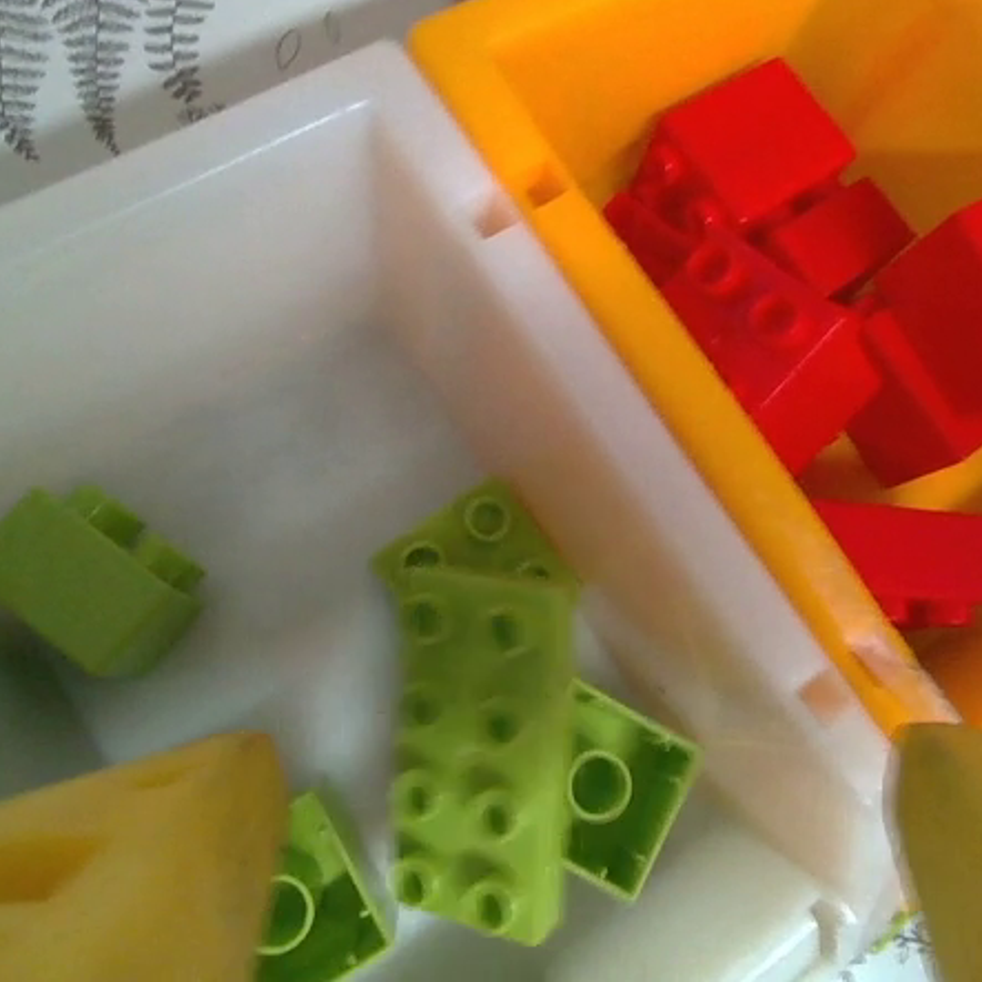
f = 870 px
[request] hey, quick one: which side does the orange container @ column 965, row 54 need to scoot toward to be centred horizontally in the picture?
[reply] left
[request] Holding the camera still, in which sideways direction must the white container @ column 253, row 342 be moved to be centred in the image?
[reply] right
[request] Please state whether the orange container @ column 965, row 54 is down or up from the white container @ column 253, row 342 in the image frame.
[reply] up
